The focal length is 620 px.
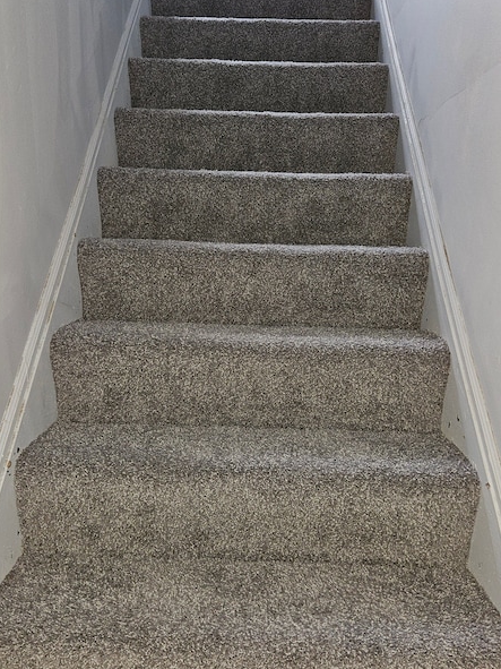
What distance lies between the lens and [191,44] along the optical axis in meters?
2.32

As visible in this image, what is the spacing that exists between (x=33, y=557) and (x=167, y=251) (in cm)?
74

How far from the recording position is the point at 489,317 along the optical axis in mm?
1180

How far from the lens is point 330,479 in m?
1.13

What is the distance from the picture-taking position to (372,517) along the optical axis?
1139 millimetres

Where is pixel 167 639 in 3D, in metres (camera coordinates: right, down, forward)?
(-0.13, 0.47, 0.95)

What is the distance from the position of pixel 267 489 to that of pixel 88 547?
13.8 inches

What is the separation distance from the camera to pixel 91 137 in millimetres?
1693

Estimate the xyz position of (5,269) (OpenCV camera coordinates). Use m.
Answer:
(-0.45, -0.12, 1.14)

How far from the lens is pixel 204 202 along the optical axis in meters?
1.70

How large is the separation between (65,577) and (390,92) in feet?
5.70

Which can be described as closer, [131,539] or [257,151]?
[131,539]

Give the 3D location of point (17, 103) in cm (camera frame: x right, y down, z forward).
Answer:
(-45, -44, 120)

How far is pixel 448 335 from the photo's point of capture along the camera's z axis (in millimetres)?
1356

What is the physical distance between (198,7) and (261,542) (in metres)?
2.22

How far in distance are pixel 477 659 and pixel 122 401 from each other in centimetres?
81

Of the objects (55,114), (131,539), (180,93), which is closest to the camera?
(131,539)

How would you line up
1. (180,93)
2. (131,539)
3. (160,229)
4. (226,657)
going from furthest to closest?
(180,93), (160,229), (131,539), (226,657)

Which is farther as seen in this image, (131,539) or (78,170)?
(78,170)

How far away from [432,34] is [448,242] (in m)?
0.61

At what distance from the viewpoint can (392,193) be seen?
1703 mm

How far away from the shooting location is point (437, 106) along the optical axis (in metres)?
1.58

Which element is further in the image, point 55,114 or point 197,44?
point 197,44
